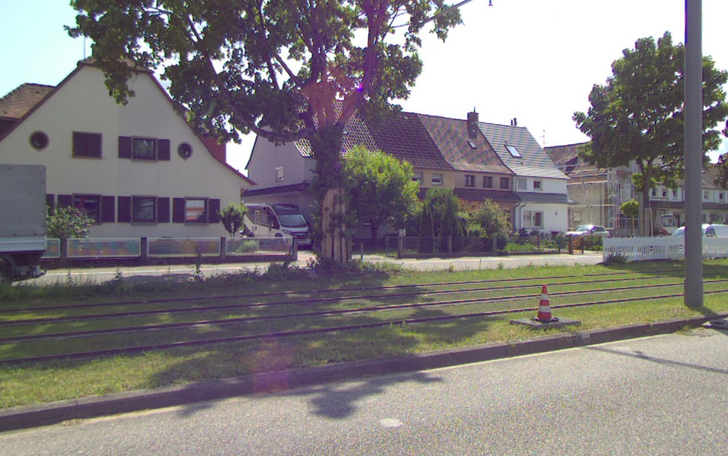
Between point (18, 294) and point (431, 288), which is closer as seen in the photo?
point (18, 294)

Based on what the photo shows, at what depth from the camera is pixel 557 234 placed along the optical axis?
4282 centimetres

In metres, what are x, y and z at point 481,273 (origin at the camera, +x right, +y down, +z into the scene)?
(3.41, 1.27, 17.38)

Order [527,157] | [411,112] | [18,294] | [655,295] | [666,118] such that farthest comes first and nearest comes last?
[527,157] → [411,112] → [666,118] → [655,295] → [18,294]

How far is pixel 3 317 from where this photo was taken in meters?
8.77

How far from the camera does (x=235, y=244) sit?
2402cm

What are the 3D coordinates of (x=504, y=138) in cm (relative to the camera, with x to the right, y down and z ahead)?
(1226, -754, 5167)

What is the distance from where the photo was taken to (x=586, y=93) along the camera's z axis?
2800 centimetres

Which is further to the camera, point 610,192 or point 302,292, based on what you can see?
point 610,192

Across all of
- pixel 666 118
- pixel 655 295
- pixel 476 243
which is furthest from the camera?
pixel 476 243

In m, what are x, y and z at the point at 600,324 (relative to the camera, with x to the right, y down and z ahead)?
(3.33, 1.30, 8.50)

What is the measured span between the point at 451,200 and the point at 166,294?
79.8 feet

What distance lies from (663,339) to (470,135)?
42.2 meters

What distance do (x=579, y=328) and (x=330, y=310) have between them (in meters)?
4.01

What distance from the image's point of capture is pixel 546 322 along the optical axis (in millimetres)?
8507

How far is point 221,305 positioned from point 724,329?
8039mm

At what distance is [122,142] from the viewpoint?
88.0 ft

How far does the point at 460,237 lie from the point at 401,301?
2332 centimetres

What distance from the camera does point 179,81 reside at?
16663mm

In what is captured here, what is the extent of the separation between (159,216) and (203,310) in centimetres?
1945

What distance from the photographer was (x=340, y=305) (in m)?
10.4

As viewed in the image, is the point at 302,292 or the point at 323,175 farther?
the point at 323,175

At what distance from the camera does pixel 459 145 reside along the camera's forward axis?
156 ft
